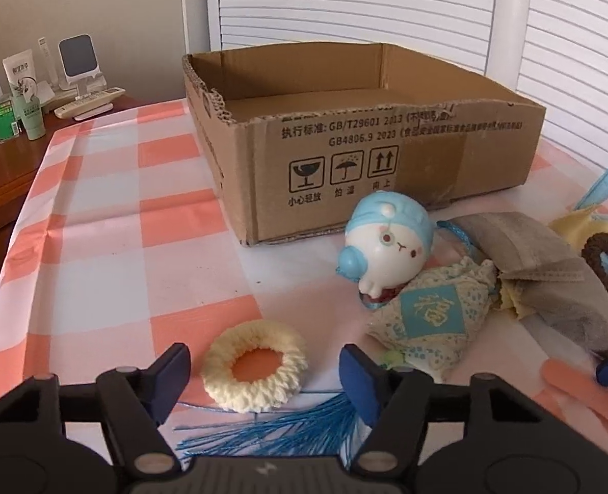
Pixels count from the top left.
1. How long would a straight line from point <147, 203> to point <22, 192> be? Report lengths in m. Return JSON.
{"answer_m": 0.311}
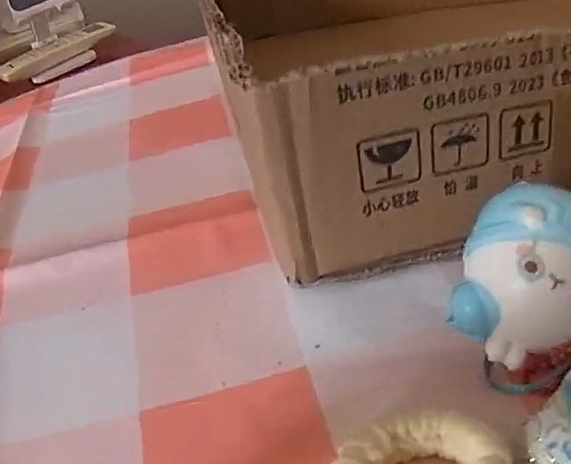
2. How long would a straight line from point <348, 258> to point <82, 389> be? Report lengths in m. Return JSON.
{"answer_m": 0.100}
